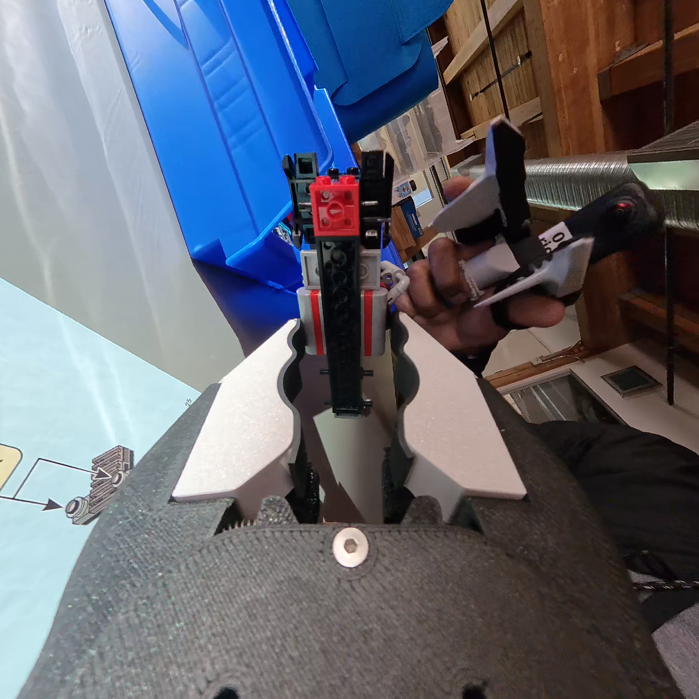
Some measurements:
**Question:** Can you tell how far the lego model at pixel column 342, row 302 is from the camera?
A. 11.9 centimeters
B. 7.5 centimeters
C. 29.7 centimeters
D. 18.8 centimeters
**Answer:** A

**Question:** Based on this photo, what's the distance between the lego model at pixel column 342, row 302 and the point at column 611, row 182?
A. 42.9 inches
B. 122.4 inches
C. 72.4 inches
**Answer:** B

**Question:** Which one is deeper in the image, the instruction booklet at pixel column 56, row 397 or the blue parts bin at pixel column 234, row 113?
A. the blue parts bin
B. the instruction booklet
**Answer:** A

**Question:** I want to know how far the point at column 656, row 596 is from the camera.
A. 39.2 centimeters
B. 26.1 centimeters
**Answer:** B

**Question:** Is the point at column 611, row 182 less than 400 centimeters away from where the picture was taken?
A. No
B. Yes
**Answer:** B

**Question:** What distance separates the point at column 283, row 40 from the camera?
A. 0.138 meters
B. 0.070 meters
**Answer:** A

